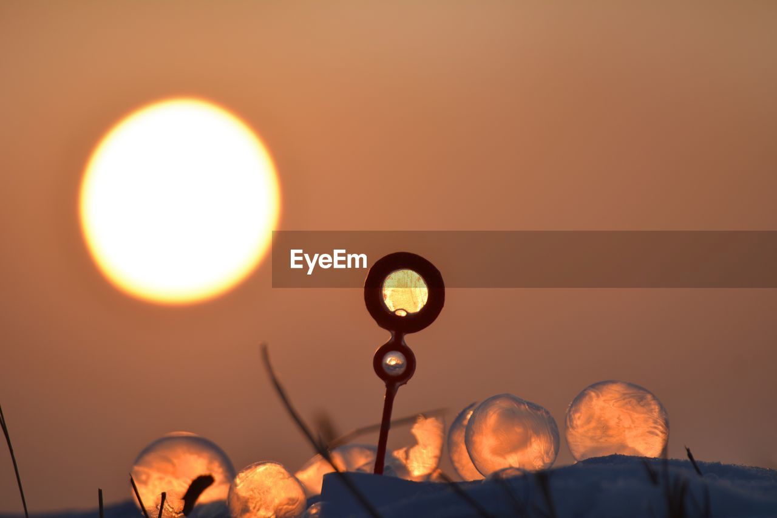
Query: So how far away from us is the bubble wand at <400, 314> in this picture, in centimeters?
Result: The bubble wand at <400, 314> sits about 33.1 cm away.
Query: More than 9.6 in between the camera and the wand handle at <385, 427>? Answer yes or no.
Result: Yes.
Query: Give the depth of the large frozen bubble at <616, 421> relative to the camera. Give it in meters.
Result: About 0.332 m.
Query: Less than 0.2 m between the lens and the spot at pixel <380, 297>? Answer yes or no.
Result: No.
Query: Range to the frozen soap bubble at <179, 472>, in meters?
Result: 0.341 m or so.
